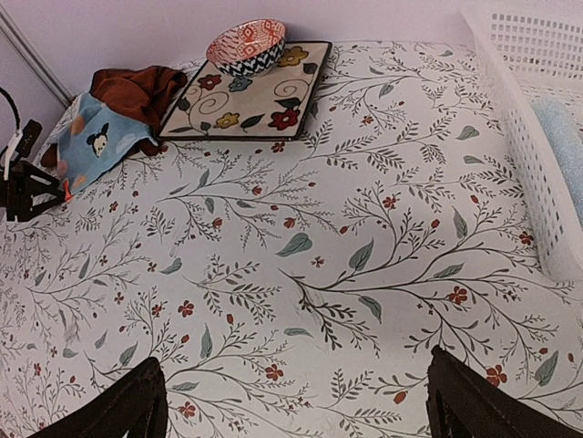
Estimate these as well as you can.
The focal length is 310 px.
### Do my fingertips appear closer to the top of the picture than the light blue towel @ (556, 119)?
No.

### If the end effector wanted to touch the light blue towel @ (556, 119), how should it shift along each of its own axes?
23.8 centimetres to the right / 8.2 centimetres up / 15.6 centimetres forward.

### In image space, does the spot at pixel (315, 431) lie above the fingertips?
No.

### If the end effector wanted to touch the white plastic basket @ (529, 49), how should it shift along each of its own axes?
30.7 centimetres to the right / 16.4 centimetres up / 28.3 centimetres forward.

